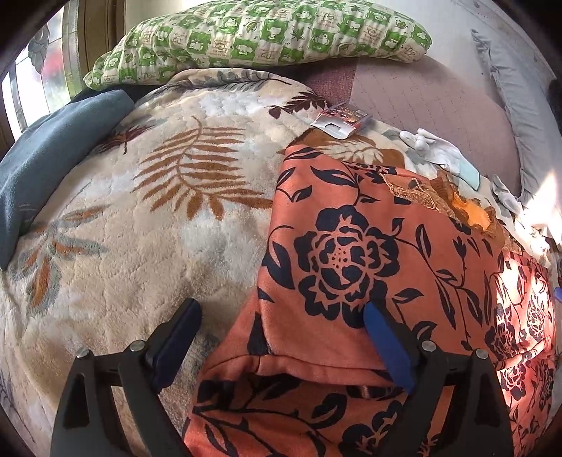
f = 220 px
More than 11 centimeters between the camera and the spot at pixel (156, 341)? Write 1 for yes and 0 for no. 0
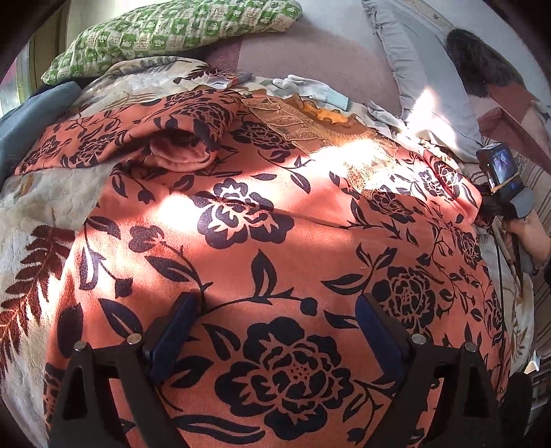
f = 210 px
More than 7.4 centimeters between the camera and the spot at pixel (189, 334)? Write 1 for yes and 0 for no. 1
